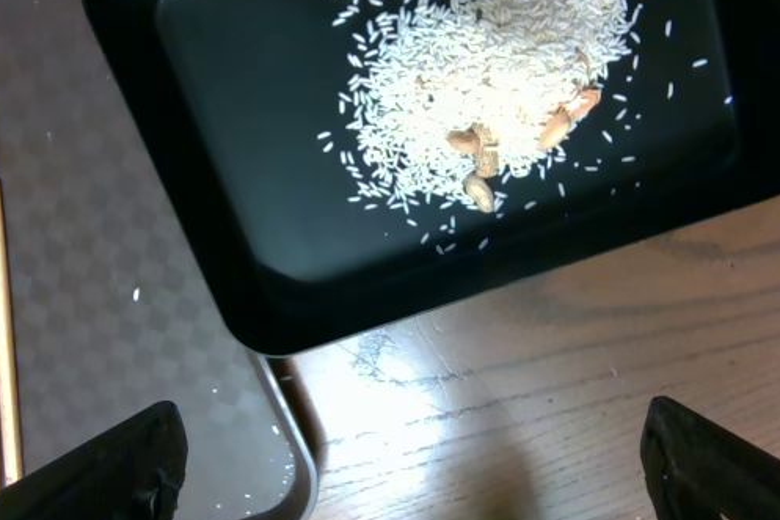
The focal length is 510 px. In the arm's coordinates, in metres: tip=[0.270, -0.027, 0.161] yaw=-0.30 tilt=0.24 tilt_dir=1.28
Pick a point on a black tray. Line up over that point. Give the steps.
Black tray: at (225, 47)
Where the gripper would land: (405, 264)
Gap right in the picture ≈ -0.086 m
Gap up in the picture ≈ 0.104 m
Picture right, in the arm's axes = (cos(yaw), sin(yaw)) = (cos(-0.30), sin(-0.30)) = (0.955, -0.296)
Picture up, in the arm's axes = (-sin(yaw), cos(yaw)) = (0.296, 0.955)
Move = gap right × picture right + gap up × picture up = -0.086 × (0.955, -0.296) + 0.104 × (0.296, 0.955) = (-0.051, 0.125) m
New position = tip + move = (0.270, -0.027) + (-0.051, 0.125) = (0.219, 0.098) m
Length of the move = √((-0.051)² + 0.125²) = 0.135 m
Lined up to begin with (within 0.02 m)? 0.135 ≥ 0.02, so no
